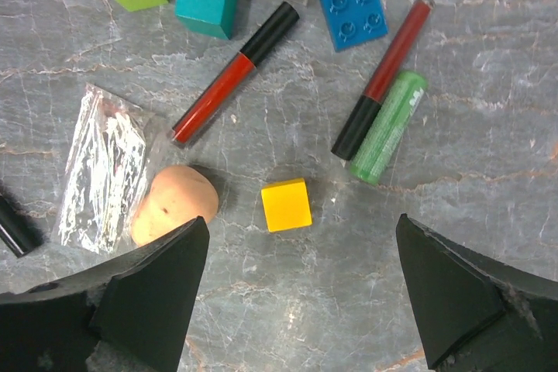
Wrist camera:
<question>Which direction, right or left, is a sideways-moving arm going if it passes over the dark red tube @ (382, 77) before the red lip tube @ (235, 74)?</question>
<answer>left</answer>
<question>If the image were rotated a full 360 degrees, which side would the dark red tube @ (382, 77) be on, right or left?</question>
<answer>right</answer>
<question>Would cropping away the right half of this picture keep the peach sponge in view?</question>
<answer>yes</answer>
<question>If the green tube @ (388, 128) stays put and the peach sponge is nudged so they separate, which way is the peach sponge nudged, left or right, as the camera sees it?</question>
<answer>left</answer>
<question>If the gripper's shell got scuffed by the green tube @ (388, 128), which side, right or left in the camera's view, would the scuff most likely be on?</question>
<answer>right</answer>
